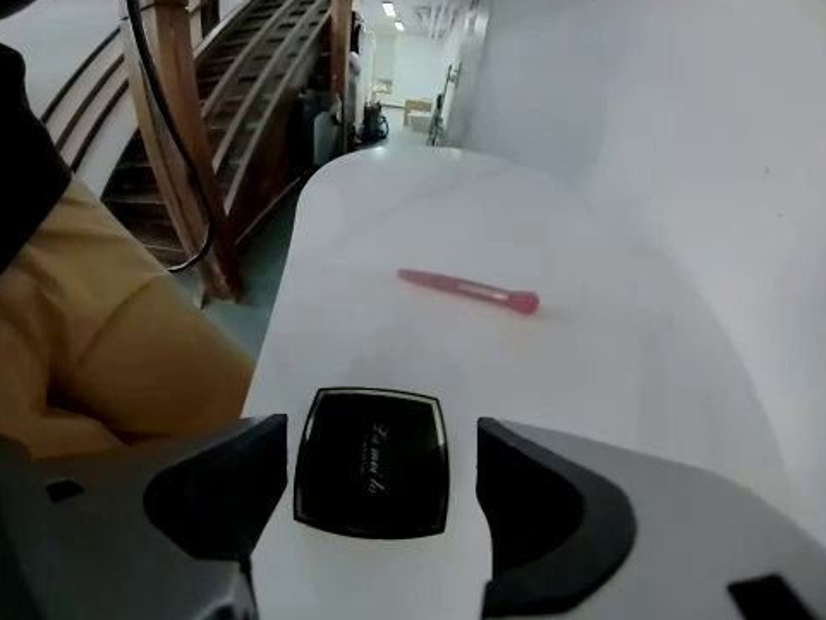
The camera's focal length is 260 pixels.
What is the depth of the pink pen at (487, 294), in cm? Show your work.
Actual size: about 12.3 cm
Edges: (399, 277), (538, 305)
Size in pixels = sqrt((538 - 399)^2 + (305 - 277)^2) = 142 px
Depth = focal length * actual size / size in pixels = 260 * 12.3 / 142 = 22.5 cm
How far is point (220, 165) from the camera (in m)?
1.004
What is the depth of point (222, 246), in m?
1.143
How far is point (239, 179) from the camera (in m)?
1.331
